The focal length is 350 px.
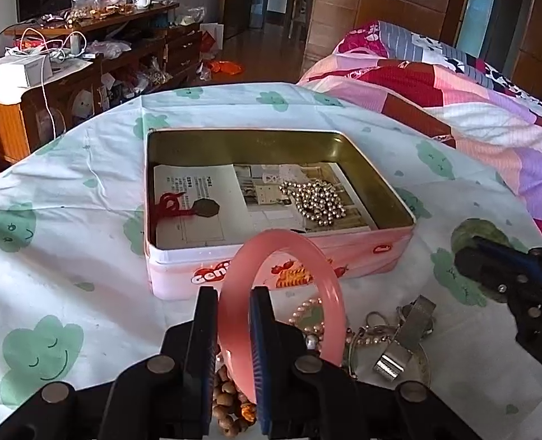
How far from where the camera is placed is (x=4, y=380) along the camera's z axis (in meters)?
0.13

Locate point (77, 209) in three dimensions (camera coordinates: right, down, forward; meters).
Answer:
(-0.155, -0.008, 0.247)

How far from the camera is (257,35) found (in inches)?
140.40

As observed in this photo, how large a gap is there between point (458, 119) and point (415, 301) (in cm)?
68.5

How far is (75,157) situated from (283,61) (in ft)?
9.68

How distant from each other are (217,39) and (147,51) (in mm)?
1356

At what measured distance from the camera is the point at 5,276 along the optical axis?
0.17 metres

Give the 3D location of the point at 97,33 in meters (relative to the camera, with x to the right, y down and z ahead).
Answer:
(-0.756, -0.841, 1.238)

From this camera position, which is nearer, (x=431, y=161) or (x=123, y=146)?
(x=123, y=146)

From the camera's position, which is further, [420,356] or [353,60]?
[353,60]

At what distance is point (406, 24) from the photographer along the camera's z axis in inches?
99.51

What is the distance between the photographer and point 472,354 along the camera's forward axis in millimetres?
215

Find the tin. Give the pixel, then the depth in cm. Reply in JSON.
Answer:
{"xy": [277, 209], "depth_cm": 30.5}

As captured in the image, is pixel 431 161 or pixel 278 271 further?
pixel 431 161

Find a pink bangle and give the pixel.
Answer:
[286, 299]

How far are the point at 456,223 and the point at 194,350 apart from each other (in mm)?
335

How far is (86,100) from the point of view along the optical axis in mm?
1197

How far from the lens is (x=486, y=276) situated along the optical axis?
0.17 m

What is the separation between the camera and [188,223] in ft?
0.88
